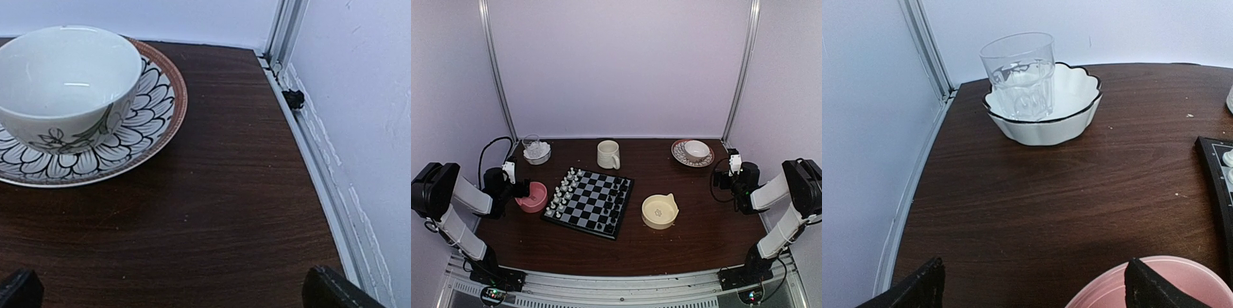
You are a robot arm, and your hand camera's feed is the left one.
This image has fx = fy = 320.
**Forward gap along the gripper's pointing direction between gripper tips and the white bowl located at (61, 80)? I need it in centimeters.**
18.4 cm

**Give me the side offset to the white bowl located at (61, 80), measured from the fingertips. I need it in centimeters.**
9.0 cm left

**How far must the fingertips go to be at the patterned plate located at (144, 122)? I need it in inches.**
7.1 in

